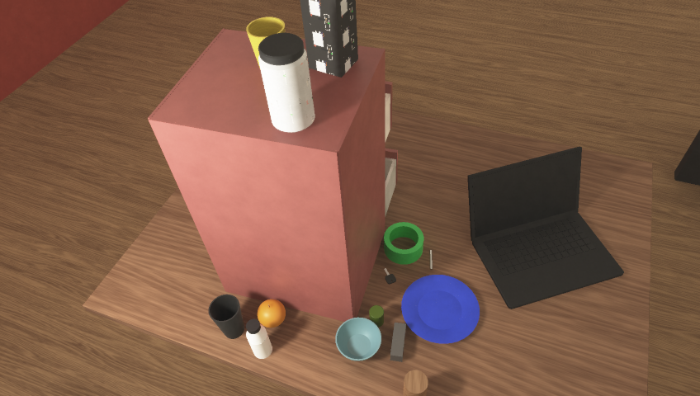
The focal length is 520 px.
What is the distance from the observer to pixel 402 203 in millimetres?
1489

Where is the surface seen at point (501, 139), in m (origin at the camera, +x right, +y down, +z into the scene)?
(0.482, -0.185, 1.641)

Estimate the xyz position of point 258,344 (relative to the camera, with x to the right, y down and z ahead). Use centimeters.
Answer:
(-20.2, 32.5, 114.5)

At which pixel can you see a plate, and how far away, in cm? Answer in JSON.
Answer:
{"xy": [440, 308], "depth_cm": 125.6}

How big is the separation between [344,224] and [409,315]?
39.5 cm

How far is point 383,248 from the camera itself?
1.39 m

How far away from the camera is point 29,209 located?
2.43 meters

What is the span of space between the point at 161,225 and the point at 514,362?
1.01m

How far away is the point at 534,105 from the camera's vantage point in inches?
107.46

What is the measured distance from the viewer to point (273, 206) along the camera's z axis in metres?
0.98

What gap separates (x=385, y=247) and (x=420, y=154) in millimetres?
399

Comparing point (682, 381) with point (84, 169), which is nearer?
point (682, 381)

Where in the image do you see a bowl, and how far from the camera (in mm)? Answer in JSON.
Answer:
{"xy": [358, 339], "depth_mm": 1215}

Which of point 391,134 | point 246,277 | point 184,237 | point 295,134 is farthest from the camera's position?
point 391,134

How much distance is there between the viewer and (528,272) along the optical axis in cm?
130.1

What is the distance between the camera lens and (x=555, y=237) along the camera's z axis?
136.7cm

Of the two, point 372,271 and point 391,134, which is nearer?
point 372,271

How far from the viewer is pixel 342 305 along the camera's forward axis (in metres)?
1.19

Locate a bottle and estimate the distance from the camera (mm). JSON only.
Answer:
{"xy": [258, 339], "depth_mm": 1134}

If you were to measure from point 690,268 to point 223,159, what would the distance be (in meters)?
1.96
